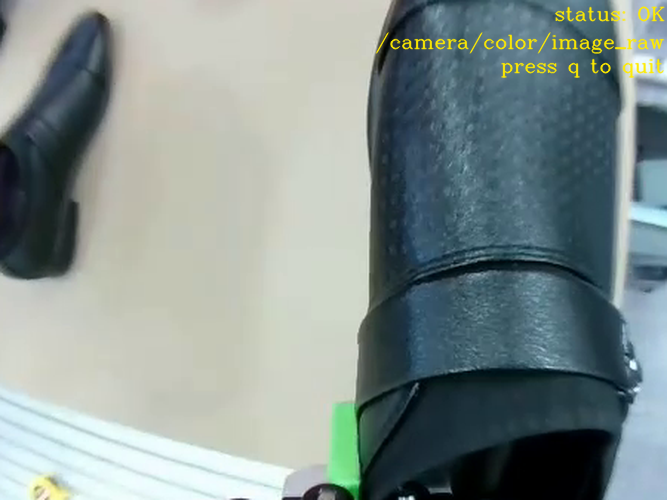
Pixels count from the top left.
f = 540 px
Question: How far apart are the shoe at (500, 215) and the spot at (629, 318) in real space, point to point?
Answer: 50.6 inches

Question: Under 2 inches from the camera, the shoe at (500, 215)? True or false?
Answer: False

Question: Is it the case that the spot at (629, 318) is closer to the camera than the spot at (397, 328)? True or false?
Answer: False

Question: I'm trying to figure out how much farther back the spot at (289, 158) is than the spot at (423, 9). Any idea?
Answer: 12.2 inches

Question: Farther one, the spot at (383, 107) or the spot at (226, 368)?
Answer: The spot at (226, 368)

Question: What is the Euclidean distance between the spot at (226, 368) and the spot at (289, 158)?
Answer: 7.1 inches

